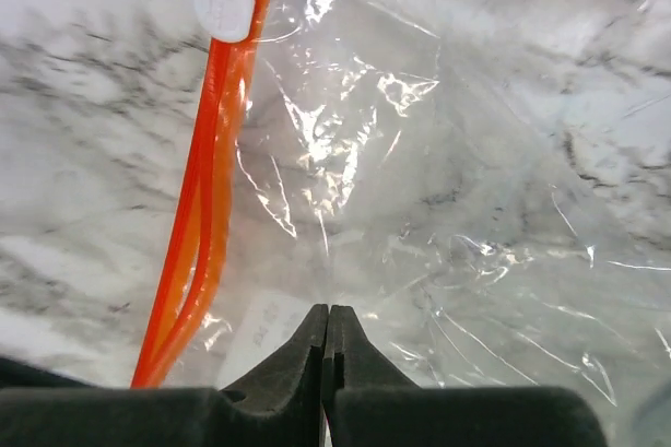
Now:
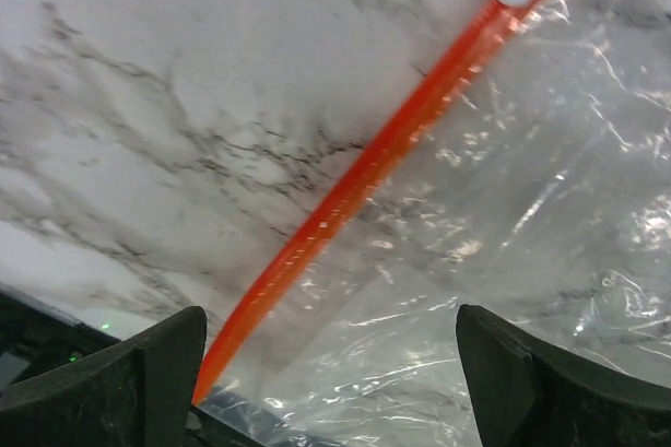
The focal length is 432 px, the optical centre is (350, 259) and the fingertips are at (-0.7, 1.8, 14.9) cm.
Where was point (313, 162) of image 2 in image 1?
[146, 69]
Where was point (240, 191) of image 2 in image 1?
[73, 116]
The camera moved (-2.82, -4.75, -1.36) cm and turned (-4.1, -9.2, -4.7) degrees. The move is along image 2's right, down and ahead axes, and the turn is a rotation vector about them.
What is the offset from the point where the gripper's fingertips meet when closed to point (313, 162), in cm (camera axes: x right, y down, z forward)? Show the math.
Same point in image 1: (146, 69)
Lens distortion: small
Without the rotation = (146, 69) rotated by (4.1, 9.2, 4.7) degrees = (237, 30)
Shift in y = 30 - 162 = -132 px
Pixels from centre = 30 - 259 = -229 px
Depth = (focal length × move down - pixels from centre × move ahead) / shift = (432 × (-4.75) - (-229) × (-1.36)) / (-132) = (-2052 - 311.44) / (-132) = -2363.44 / (-132) = 17.9 cm
Right of the camera = (x - centre x) × depth / focal length = (313 - 350) × 17.9 / 432 = -1.5 cm
Down from the camera = (y - centre y) × depth / focal length = (162 - 259) × 17.9 / 432 = -4.0 cm
From the fingertips = (right, down, depth) - fingertips = (-1.5, -4.0, 17.9) - (-0.7, 1.8, 14.9) = (-0.8, -5.8, 3.0) cm
Would the fingertips close on that exact spot? no
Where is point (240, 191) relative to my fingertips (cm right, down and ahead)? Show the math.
Same point in image 1: (73, 116)
Lens distortion: small
Without the rotation = (73, 116) rotated by (4.1, 9.2, 4.7) degrees = (169, 76)
Shift in y = 76 - 191 = -115 px
Pixels from centre = 76 - 259 = -183 px
Depth = (focal length × move down - pixels from centre × move ahead) / shift = (432 × (-4.75) - (-183) × (-1.36)) / (-115) = (-2052 - 248.88) / (-115) = -2300.88 / (-115) = 20.0 cm
Right of the camera = (x - centre x) × depth / focal length = (240 - 350) × 20.0 / 432 = -5.1 cm
Down from the camera = (y - centre y) × depth / focal length = (191 - 259) × 20.0 / 432 = -3.1 cm
From the fingertips = (right, down, depth) - fingertips = (-5.1, -3.1, 20.0) - (-0.7, 1.8, 14.9) = (-4.4, -4.9, 5.1) cm
Would the fingertips close on that exact spot? no
